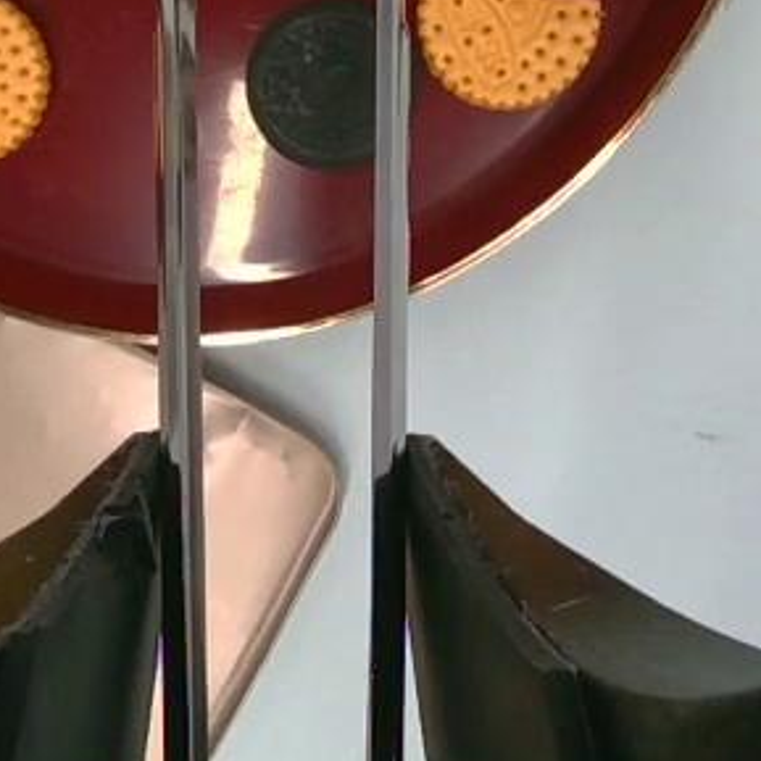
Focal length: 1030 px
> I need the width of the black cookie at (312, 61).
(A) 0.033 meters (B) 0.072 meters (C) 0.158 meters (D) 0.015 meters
A
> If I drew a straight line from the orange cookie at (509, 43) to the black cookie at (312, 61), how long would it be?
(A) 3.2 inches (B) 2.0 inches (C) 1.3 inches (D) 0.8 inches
B
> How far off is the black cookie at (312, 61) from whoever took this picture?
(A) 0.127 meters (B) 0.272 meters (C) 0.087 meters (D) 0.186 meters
B
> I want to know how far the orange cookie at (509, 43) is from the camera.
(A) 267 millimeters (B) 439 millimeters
A
